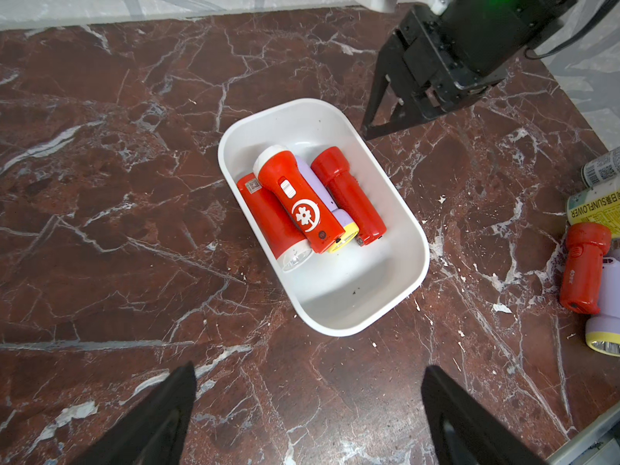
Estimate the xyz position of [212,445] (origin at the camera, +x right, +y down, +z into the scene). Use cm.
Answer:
(-9.3, 19.0, 24.8)

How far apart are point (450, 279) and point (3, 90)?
2.011ft

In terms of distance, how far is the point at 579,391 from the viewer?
13.25 inches

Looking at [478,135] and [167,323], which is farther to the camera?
[478,135]

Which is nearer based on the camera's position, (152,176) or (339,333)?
(339,333)

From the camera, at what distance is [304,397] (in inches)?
10.88

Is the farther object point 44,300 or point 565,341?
point 565,341

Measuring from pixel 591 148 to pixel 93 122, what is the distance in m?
0.829

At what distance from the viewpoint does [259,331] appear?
0.944 feet

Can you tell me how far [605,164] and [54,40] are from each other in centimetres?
85.7

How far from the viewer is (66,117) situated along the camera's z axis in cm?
32.3

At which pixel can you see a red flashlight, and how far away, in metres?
[581,270], 0.362 metres

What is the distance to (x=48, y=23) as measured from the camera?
0.362 meters

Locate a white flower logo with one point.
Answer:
(303, 216)

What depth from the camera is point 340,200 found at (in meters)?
0.327

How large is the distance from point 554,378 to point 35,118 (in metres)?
0.717

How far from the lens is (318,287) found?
0.313m

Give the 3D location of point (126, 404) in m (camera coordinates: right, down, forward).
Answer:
(-0.174, 0.153, 0.246)

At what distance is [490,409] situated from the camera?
0.308 meters
